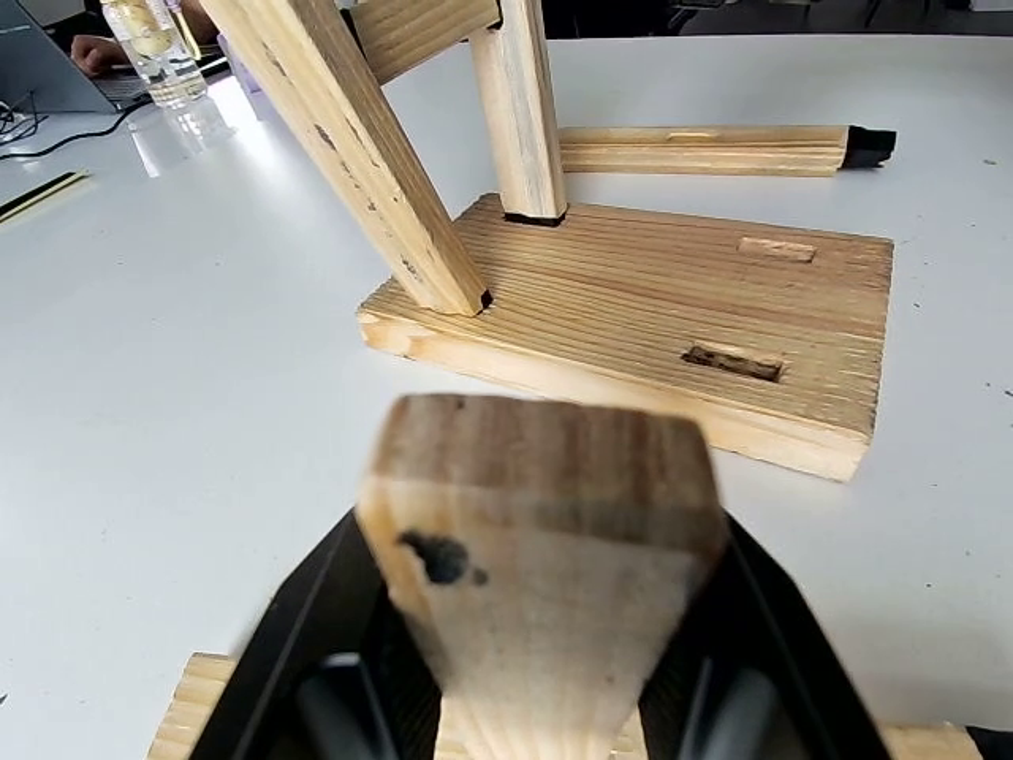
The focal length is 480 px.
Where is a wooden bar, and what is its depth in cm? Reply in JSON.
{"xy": [301, 51], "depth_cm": 15.1}
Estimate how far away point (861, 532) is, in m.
0.149
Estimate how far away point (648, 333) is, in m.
0.191
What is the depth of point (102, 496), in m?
0.187
